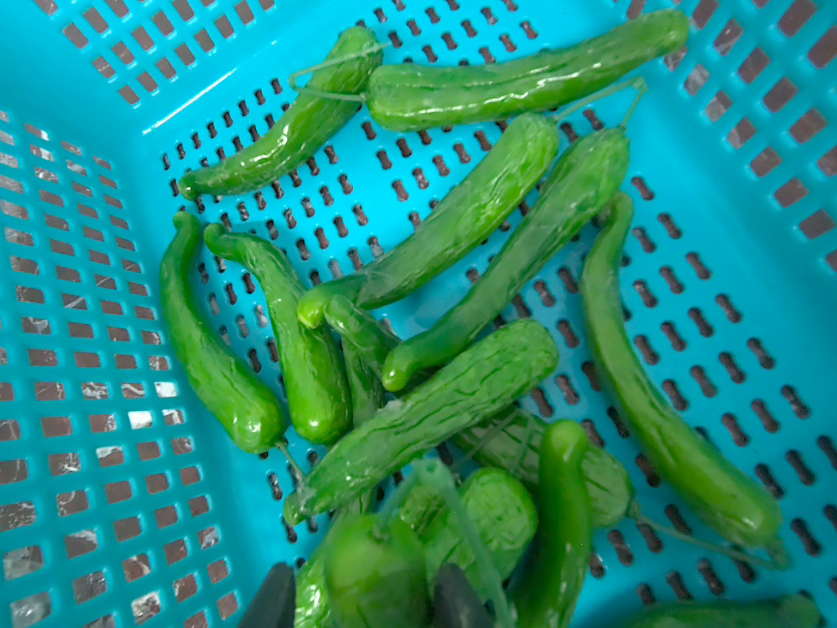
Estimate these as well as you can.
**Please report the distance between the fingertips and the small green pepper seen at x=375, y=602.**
Close to 14 millimetres.

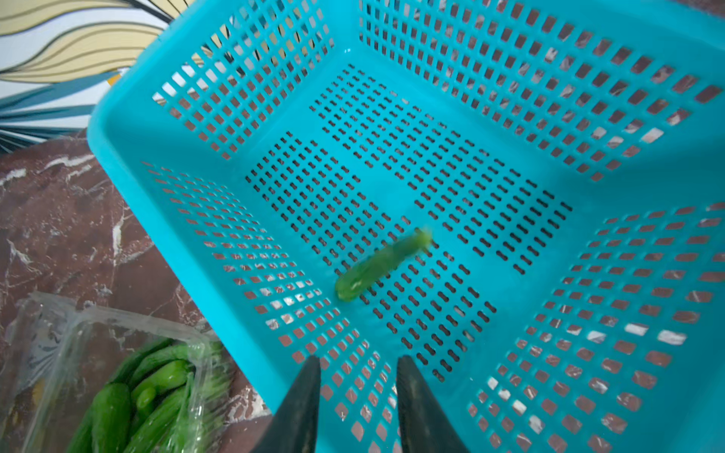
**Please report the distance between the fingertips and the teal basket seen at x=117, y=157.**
Close to 195 millimetres.

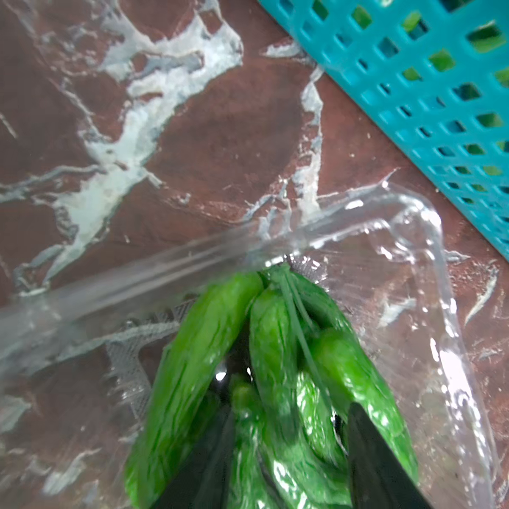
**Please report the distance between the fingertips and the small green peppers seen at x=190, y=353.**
Close to 38 millimetres.

